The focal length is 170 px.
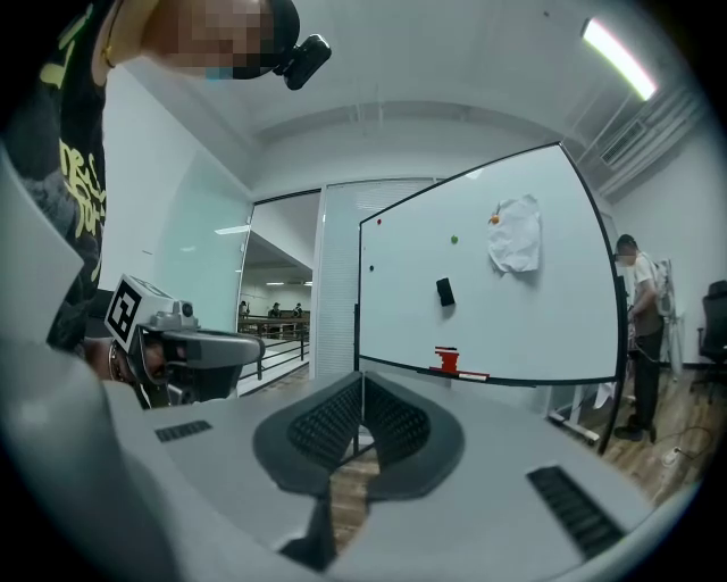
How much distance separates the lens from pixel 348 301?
1.429 m

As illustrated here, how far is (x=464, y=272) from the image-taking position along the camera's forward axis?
0.640 meters

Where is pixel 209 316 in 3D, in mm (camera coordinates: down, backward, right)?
(278, -1327, -1471)

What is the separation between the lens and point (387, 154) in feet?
6.041

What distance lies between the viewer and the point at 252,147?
2.084 m

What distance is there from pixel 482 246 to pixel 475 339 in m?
0.365

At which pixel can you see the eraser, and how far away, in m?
[444, 292], 0.652 m

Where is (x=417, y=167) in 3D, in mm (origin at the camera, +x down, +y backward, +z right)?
(-1424, -1747, 653)

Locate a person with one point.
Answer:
(641,331)

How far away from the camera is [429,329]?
0.712 meters

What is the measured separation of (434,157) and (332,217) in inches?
60.67

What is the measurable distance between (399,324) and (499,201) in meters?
0.714

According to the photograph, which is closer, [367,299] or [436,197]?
[436,197]

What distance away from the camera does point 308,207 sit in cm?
223.3

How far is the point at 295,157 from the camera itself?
2.038 metres

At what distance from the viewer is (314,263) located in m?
1.545

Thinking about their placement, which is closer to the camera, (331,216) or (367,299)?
(367,299)

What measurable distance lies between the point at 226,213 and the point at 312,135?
6.035 feet

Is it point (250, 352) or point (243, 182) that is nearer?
point (250, 352)
